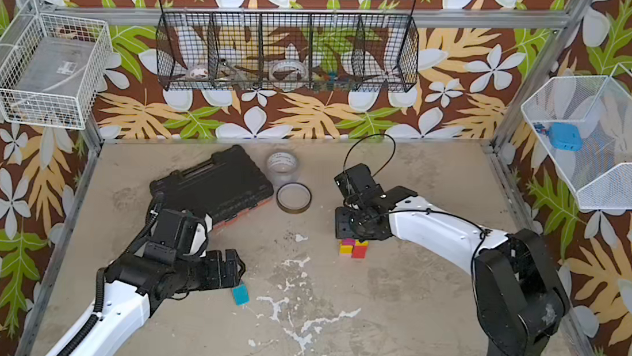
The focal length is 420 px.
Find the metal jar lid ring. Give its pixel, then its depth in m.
(290, 194), 1.105 m
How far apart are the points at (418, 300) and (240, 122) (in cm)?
67.0
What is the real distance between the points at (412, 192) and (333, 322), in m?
0.359
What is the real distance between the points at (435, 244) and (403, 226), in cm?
6.2
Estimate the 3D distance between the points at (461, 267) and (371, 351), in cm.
37.6
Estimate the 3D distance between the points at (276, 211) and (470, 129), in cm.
64.1
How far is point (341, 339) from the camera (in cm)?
87.8
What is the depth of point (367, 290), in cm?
94.1
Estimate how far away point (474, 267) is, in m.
0.519
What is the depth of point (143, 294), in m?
0.546
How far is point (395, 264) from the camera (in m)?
0.989
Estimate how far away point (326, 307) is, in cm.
91.7
